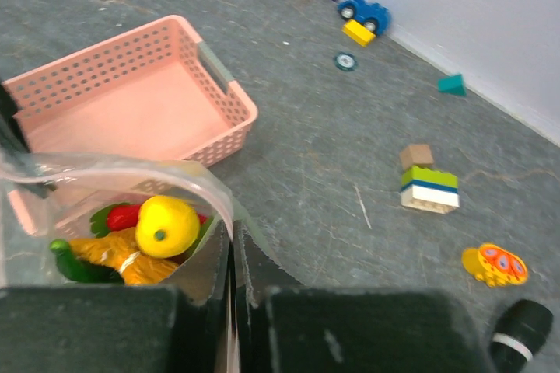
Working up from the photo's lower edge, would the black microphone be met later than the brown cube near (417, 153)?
no
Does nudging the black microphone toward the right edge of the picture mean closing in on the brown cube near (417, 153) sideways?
no
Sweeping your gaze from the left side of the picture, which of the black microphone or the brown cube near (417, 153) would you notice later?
the black microphone
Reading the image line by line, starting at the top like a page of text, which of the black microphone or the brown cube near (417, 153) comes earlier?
the brown cube
